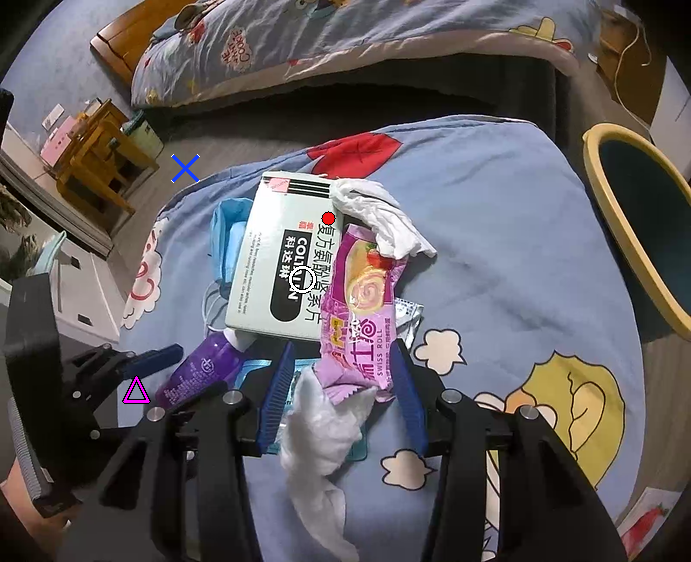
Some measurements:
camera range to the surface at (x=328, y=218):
190 millimeters
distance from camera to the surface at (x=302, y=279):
174 millimeters
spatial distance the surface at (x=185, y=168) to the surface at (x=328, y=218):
969 millimeters
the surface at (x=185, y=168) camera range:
838 millimeters
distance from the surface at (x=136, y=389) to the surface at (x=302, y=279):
226 millimeters
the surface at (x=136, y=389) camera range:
203 millimeters
